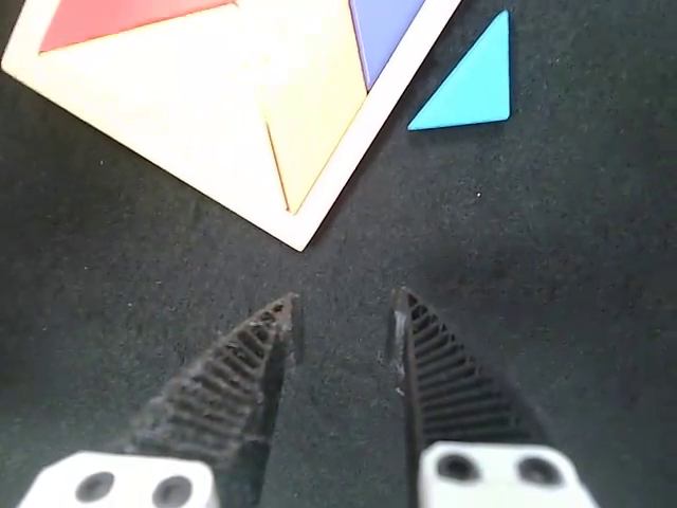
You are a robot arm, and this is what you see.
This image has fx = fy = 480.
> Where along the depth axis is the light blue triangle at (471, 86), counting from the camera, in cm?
About 16.4 cm.
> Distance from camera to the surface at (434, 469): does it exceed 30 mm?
Yes.
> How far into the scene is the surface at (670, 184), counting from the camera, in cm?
About 18.0 cm.
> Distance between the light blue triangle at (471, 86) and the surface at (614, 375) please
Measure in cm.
About 13.2 cm.
